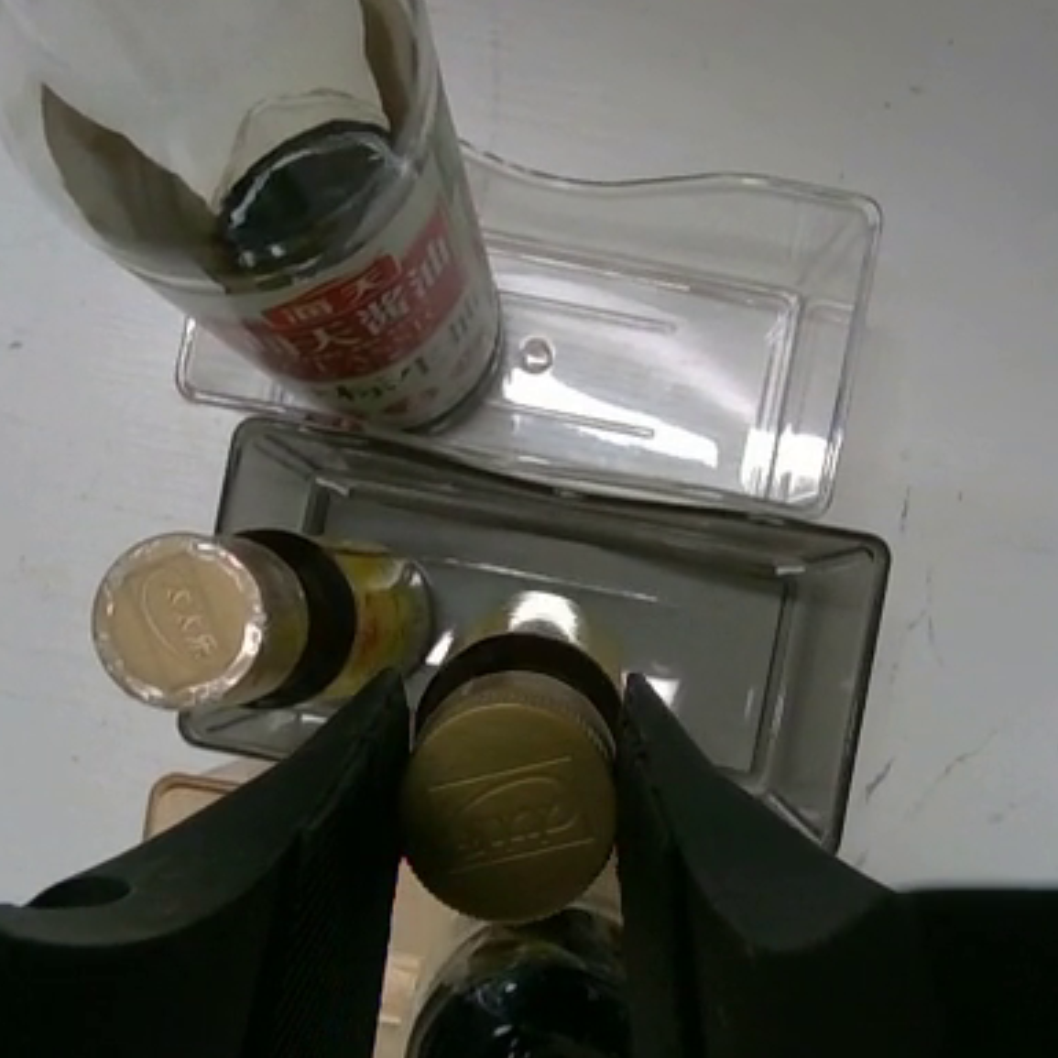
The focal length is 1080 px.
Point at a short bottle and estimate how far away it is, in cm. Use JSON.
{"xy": [267, 619], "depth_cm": 16.9}
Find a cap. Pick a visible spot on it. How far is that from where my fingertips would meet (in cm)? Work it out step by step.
Where the fingertips would meet: at (513, 699), depth ≈ 14.9 cm
Cap: at (507, 803), depth ≈ 11.3 cm
Forward = object depth - fingertip depth = 11.3 - 14.9 = -3.6 cm
Right of the fingertips ≈ 0.1 cm
Down from the fingertips ≈ 0.7 cm
Straight-line distance = √(forward² + right² + down²) = √((-3.6)² + 0.1² + 0.7²) = 3.7 cm
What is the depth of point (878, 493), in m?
0.322
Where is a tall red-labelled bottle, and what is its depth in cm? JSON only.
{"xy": [212, 75], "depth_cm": 13.5}
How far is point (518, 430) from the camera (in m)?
0.322
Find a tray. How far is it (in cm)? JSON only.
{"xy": [682, 314], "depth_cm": 32.4}
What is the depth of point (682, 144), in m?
0.326
